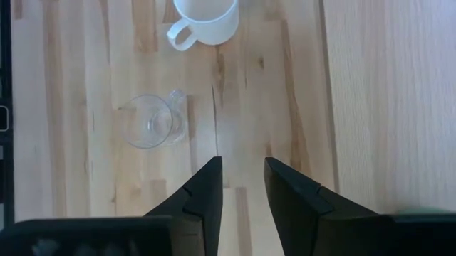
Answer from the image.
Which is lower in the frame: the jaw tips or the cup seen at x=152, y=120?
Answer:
the jaw tips
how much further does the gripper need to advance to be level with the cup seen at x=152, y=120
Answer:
273 millimeters
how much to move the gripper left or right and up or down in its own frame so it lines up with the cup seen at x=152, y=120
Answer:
135 millimeters left, 70 millimeters down
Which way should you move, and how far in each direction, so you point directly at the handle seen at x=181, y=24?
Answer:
72 millimeters left, 77 millimeters up
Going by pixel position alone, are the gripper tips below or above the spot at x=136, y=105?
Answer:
below
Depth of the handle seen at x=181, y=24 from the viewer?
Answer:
313 millimeters
